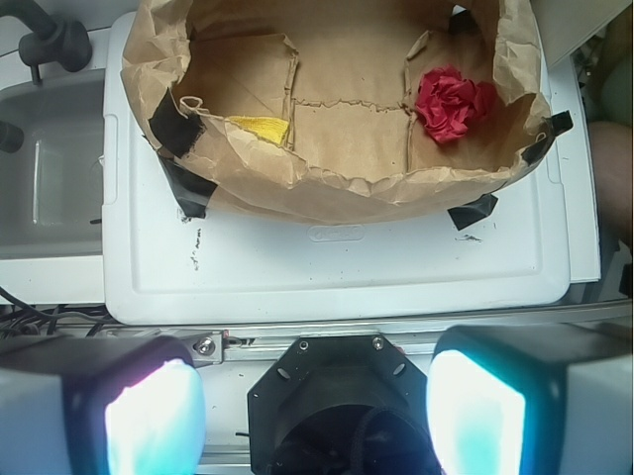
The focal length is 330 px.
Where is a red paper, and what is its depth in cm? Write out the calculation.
Position in the image: (453, 104)
Endpoints: (418, 93), (481, 121)
Span in the image = √((481 - 418)² + (121 - 93)²) = 69 px
Real span ≈ 5.6 cm
Distance from the camera = focal length · real span / span in the image = 330 · 5.6 / 69 = 26.8 cm
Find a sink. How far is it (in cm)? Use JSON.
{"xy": [50, 178], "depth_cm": 33.7}
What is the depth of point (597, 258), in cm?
27.7
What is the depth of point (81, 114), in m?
0.33
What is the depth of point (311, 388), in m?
0.23
